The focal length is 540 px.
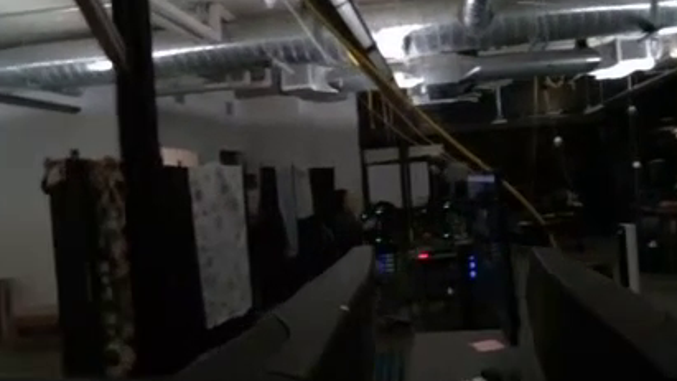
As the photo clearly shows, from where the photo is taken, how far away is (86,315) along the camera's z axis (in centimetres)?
341.7

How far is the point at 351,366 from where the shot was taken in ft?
0.282

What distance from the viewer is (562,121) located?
5467 mm

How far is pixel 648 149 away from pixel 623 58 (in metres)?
0.972

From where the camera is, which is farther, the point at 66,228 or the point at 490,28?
the point at 490,28

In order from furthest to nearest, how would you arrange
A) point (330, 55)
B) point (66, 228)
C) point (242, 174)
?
1. point (242, 174)
2. point (330, 55)
3. point (66, 228)

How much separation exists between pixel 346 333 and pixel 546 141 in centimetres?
589.4

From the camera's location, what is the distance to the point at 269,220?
5.997 meters

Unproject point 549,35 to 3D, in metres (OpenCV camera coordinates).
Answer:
(1.973, -1.450, 4.748)

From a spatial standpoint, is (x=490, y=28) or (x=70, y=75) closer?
(x=490, y=28)

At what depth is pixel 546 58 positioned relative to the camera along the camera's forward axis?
5.275m

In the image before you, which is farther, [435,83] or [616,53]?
[435,83]

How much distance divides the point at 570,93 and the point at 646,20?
1154 millimetres

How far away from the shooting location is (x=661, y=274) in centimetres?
499.5

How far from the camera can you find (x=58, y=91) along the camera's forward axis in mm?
5454

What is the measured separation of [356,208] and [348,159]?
55.3 centimetres

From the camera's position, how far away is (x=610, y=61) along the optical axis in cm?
514.6

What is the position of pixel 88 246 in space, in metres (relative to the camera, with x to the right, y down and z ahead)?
(-1.494, 0.336, 3.422)

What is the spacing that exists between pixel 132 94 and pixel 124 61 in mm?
40

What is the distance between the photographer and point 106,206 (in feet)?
11.843

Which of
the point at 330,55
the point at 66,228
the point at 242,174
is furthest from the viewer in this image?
the point at 242,174

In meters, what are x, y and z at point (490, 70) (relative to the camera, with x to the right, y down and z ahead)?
(1.611, -1.276, 5.478)

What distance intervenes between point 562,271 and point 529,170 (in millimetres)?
5810
